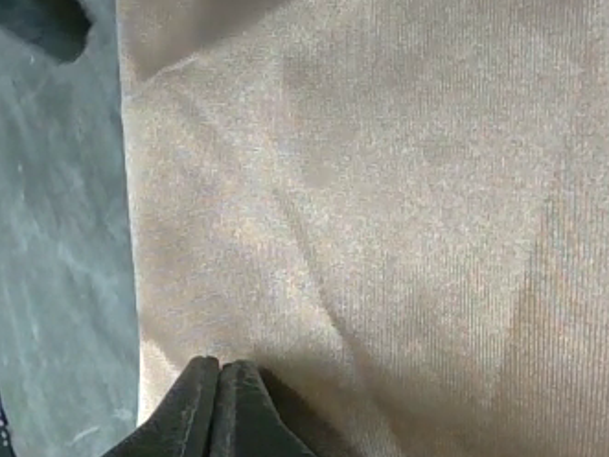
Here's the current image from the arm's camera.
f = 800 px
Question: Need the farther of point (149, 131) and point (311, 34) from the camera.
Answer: Given point (149, 131) and point (311, 34), the farther one from the lens is point (149, 131).

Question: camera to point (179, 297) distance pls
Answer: As far as I can tell, point (179, 297) is 162 mm from the camera.

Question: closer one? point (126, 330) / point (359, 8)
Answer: Of point (126, 330) and point (359, 8), the lower depth value goes to point (359, 8).

